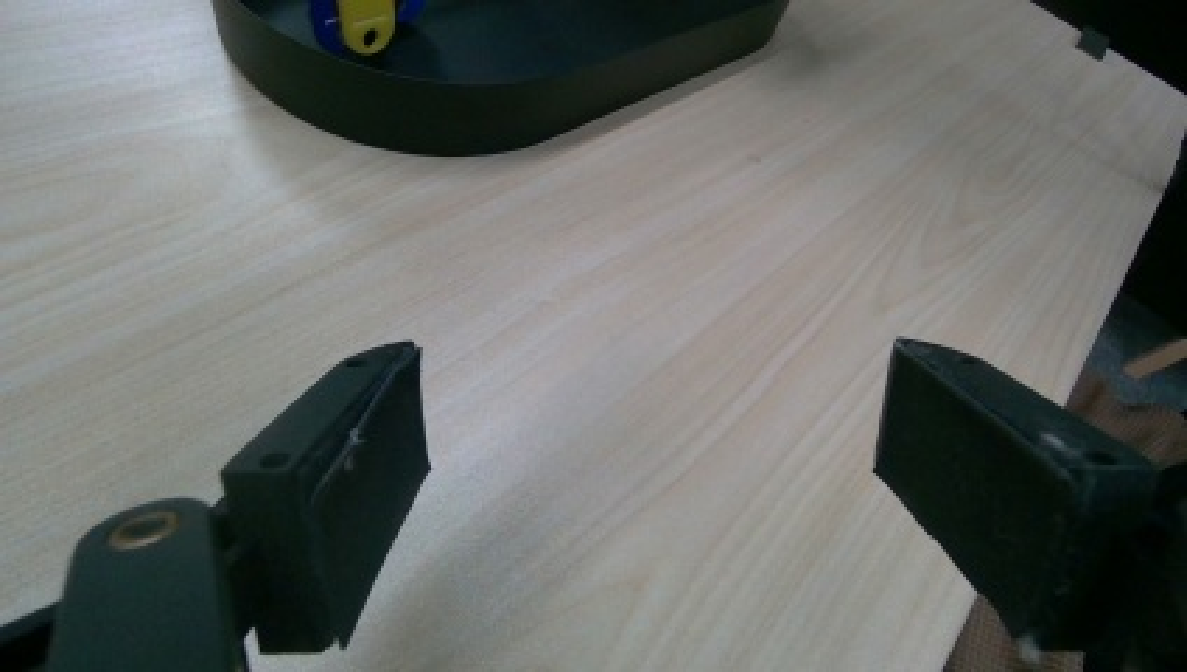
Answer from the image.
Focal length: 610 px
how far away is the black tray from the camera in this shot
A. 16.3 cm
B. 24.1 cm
B
